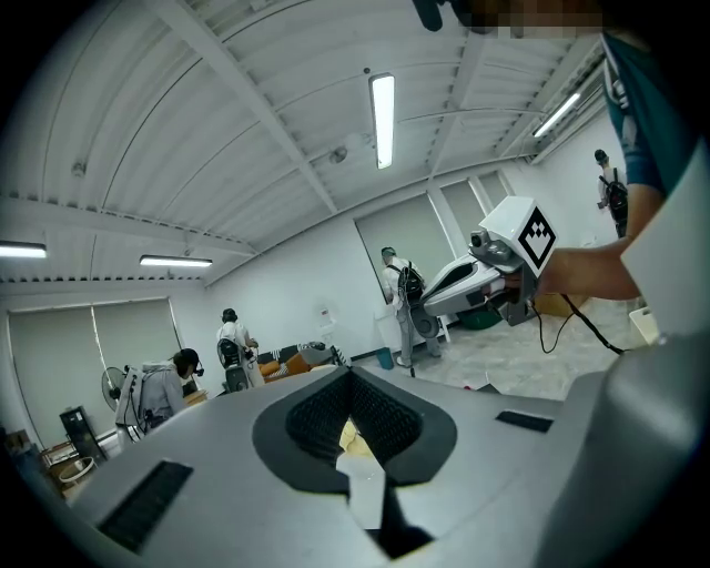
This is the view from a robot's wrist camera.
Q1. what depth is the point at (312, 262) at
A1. 334 cm

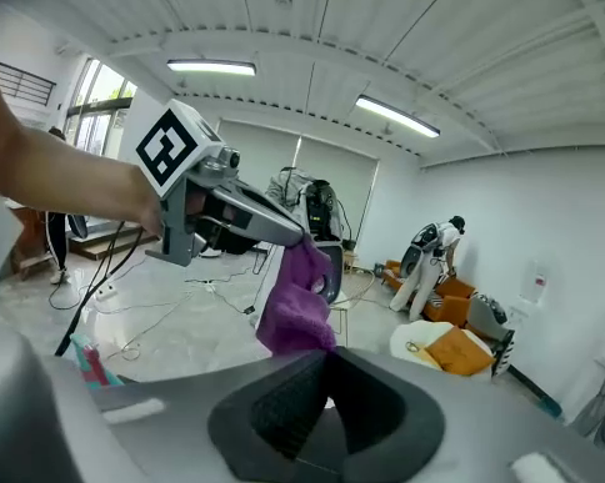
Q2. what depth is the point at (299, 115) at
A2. 357 cm

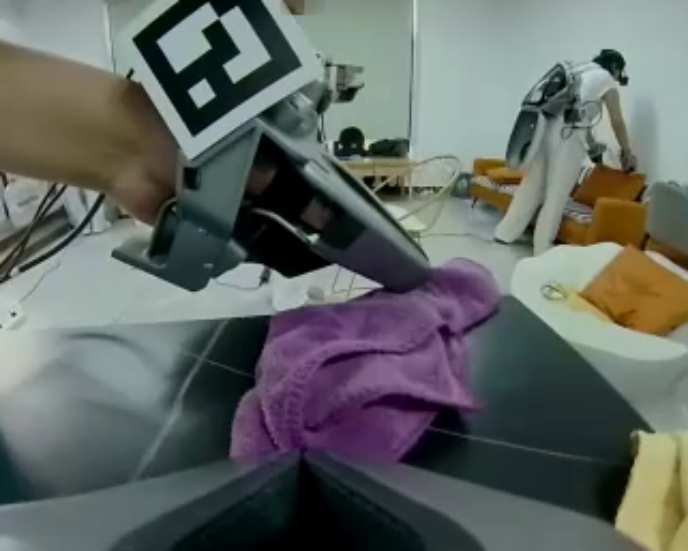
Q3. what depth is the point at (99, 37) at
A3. 266 cm

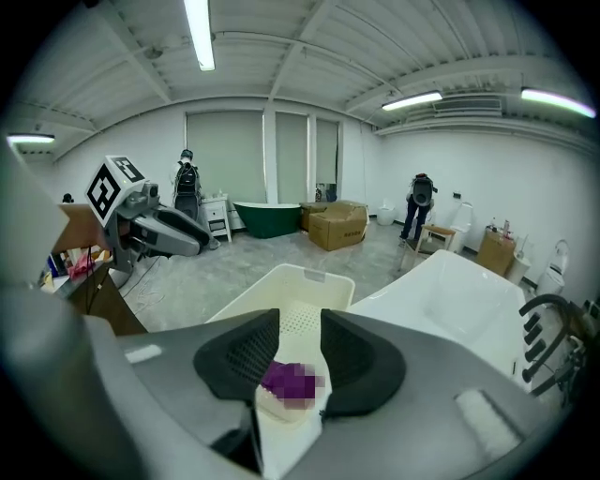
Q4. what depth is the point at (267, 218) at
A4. 255 cm

